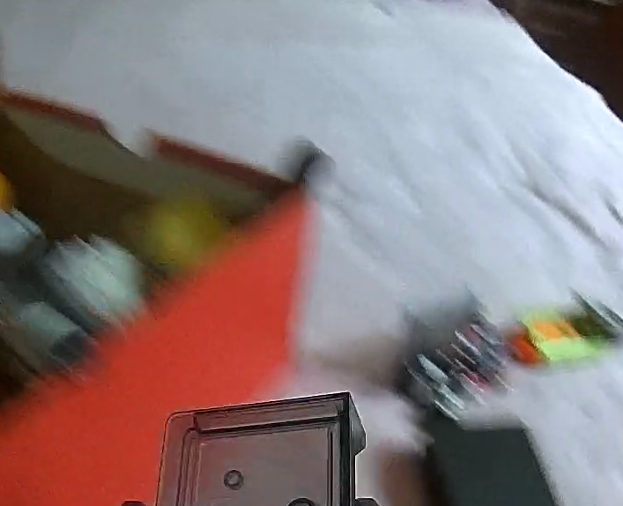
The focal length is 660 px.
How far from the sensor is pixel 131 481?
252 millimetres

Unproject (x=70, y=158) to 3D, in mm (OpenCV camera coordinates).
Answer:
(-146, -62, 385)

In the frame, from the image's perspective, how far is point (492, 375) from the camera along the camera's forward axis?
391 mm

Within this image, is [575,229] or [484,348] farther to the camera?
[575,229]

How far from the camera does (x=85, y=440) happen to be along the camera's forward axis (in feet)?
0.699

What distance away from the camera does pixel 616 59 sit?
194.4cm

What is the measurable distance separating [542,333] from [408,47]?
2.322 ft

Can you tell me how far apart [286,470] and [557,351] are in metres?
0.312

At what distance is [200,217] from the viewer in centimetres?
33.8

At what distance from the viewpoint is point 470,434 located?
1.072 ft

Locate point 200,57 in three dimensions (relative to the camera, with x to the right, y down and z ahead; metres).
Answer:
(-0.142, -0.263, 0.846)

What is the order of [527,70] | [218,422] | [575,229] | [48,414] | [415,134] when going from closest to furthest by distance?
[218,422]
[48,414]
[575,229]
[415,134]
[527,70]

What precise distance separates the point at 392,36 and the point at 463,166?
1.596 feet

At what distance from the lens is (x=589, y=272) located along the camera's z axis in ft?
1.714

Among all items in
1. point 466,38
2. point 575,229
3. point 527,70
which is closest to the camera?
point 575,229

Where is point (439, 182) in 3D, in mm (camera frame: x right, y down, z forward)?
(121, -68, 618)

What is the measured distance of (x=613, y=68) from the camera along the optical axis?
195.1 centimetres

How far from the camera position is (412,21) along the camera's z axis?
1183mm

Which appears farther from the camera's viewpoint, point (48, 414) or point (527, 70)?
point (527, 70)

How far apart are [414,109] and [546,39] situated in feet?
3.788

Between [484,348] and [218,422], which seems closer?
[218,422]

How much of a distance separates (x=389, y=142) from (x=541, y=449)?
0.405 metres

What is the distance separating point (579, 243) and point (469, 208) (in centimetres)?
10.6
